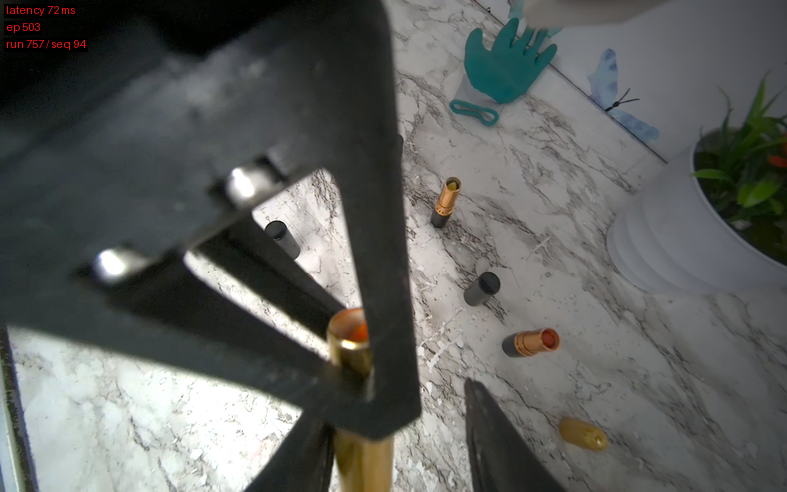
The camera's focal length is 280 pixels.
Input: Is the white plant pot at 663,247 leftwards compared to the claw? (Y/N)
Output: N
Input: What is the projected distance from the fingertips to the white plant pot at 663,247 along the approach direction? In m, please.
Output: Looks like 0.154 metres.
